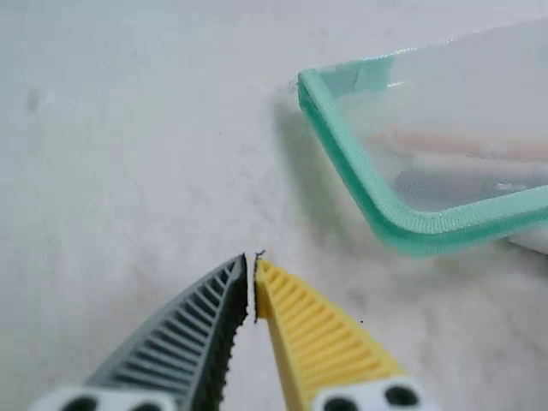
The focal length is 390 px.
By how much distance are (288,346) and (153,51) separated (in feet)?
0.86

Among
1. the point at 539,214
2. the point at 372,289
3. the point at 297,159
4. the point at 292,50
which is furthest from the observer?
the point at 292,50

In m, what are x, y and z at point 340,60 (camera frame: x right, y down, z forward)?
(0.046, -0.101, 0.268)

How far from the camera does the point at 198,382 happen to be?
0.08 meters

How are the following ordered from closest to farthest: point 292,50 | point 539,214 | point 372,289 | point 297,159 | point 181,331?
1. point 181,331
2. point 539,214
3. point 372,289
4. point 297,159
5. point 292,50

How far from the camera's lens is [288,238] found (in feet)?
0.66

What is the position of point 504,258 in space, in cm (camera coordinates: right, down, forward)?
(11.3, 2.5, 18.9)

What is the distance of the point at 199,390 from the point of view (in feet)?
0.26

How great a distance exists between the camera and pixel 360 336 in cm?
9.5

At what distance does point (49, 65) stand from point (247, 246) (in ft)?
0.71

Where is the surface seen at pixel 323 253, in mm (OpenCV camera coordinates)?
(25, 24, 196)

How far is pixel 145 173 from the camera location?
230mm

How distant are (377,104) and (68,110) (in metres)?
0.20

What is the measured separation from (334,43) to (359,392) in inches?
10.06

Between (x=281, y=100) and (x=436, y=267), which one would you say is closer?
(x=436, y=267)

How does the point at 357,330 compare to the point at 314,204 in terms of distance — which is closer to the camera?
the point at 357,330

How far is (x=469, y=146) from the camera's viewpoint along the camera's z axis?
222 millimetres

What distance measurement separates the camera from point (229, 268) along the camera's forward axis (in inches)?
5.02

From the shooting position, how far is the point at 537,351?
0.17m

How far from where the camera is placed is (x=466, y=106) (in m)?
0.24

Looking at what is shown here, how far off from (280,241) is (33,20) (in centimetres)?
29.0

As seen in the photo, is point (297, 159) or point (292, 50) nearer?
point (297, 159)

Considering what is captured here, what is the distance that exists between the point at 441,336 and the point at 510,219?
5.9cm
